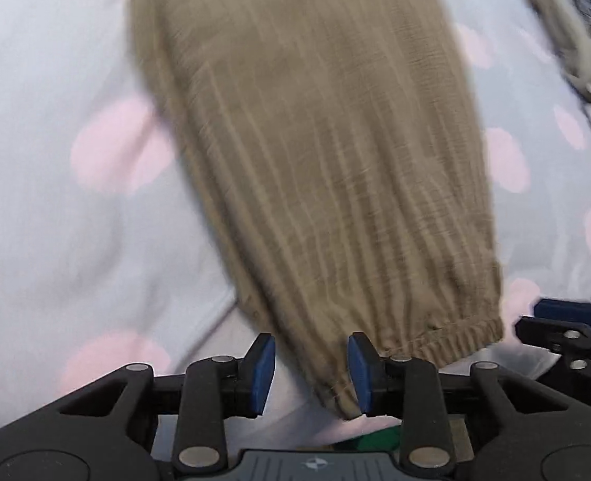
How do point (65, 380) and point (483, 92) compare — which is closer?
point (65, 380)

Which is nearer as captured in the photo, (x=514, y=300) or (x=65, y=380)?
(x=65, y=380)

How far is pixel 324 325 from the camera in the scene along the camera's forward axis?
21.9 cm

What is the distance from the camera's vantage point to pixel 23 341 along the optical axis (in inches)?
7.11

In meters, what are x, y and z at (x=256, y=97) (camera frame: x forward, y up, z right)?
(0.237, 0.090, -0.025)

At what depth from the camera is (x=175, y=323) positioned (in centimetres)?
21.3

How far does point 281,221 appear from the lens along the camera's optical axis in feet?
0.744

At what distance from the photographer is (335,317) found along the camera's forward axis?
225 millimetres

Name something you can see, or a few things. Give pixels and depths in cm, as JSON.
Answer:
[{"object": "folded olive-brown ribbed garment", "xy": [313, 135], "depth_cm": 24.2}]

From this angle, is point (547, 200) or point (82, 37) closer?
point (82, 37)

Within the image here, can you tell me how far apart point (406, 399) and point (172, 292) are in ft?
0.548

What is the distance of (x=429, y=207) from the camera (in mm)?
254

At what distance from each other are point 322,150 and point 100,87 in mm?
159

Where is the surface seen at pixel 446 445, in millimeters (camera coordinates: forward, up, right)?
(61, -37, 27)

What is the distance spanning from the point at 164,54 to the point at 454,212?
23.3 cm

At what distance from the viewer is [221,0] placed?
0.246m

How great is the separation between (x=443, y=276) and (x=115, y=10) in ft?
1.061

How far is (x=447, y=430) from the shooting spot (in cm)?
6.6
